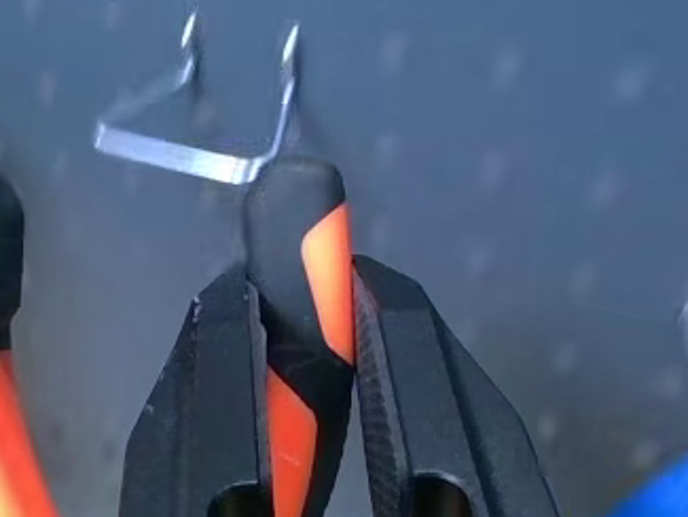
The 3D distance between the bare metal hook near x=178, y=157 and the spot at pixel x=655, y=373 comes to 0.14 m.
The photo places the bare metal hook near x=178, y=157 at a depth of 0.23 m.
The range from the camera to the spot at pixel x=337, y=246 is 0.12 m.
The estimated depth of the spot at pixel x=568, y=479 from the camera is 0.24 m.
